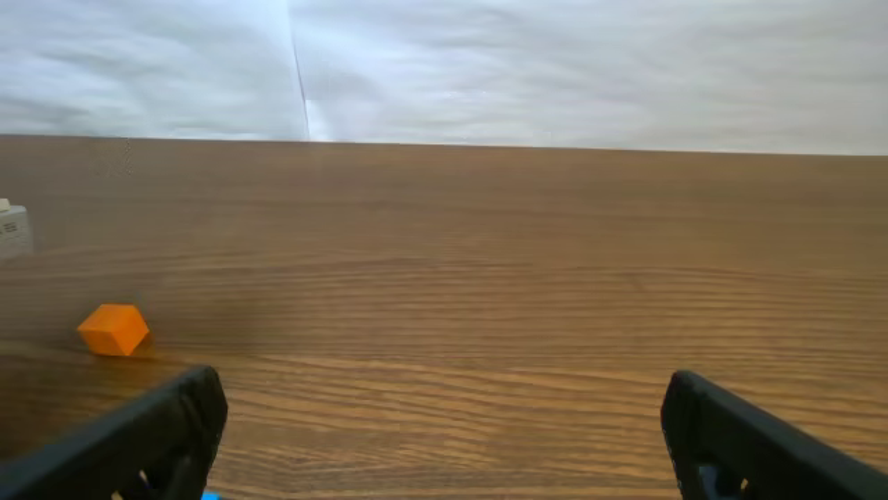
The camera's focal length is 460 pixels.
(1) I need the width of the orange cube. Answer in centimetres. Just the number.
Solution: 4.2
